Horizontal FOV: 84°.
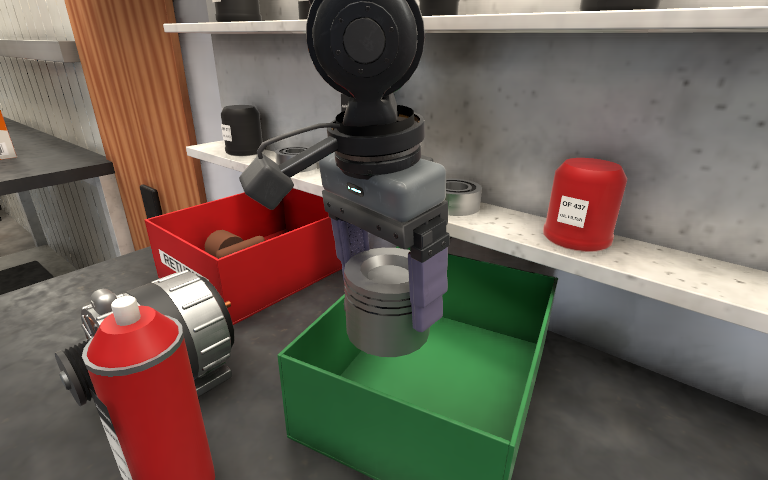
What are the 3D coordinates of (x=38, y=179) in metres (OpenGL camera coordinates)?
(-1.053, 0.184, -1.296)

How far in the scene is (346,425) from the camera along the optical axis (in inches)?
15.44

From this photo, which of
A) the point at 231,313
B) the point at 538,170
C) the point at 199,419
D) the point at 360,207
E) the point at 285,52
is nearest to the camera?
the point at 360,207

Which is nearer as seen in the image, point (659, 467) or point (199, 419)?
point (199, 419)

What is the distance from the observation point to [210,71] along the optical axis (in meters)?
0.958

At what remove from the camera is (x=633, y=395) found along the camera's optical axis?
19.93 inches

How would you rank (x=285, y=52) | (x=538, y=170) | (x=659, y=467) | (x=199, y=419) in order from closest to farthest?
(x=199, y=419), (x=659, y=467), (x=538, y=170), (x=285, y=52)

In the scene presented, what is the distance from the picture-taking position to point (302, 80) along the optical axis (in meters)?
0.765

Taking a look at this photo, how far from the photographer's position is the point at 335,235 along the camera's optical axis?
0.384 metres

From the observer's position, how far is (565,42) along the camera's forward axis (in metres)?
0.483

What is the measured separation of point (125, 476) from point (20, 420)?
0.706 feet

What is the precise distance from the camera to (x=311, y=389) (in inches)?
15.58

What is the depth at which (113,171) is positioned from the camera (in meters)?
1.451

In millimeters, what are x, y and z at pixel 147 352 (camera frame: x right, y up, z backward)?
(-169, -80, -303)

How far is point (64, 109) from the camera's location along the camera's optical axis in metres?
1.734

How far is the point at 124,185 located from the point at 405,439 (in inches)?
56.99

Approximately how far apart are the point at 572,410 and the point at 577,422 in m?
0.017

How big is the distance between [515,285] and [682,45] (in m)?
0.315

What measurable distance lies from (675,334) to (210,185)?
104.8 cm

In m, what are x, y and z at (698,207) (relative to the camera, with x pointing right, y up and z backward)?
(0.336, 0.035, -0.454)

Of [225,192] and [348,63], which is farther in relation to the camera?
[225,192]

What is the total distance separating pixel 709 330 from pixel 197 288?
0.595 metres
